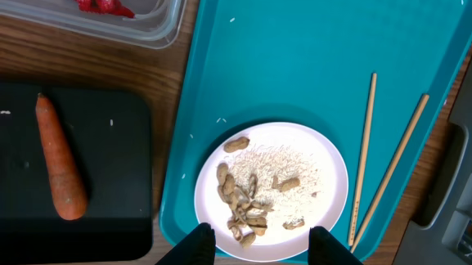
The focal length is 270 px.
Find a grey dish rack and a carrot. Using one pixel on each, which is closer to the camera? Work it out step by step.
Grey dish rack: pixel (460, 252), depth: about 32.9 cm
Carrot: pixel (68, 190), depth: about 26.2 cm
Comparison: 26.2 < 32.9
Closer: carrot
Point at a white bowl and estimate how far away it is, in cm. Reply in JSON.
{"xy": [271, 134], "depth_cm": 30.8}
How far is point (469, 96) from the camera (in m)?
0.332
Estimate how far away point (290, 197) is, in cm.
33.4
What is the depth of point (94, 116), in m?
0.268
